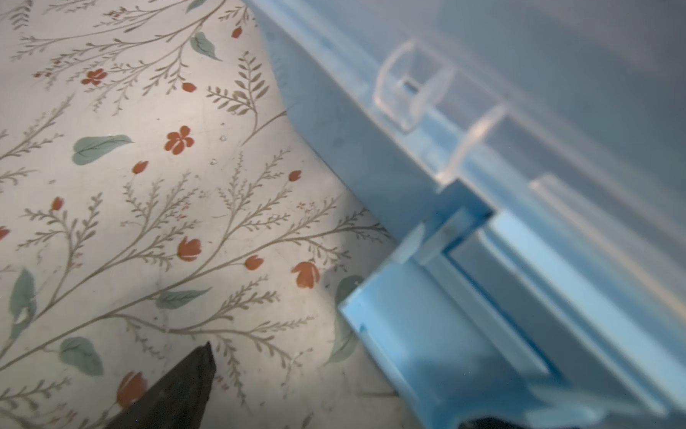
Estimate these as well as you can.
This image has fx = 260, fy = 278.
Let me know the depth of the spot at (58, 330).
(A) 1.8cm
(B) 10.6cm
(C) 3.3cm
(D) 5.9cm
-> B
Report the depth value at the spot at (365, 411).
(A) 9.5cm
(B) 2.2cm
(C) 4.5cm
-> A
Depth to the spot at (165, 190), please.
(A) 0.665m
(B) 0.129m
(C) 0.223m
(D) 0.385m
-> B
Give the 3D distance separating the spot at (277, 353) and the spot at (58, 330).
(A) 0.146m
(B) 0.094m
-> B
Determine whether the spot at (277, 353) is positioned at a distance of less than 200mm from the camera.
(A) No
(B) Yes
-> B
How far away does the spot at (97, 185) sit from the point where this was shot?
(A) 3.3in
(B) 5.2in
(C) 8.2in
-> B
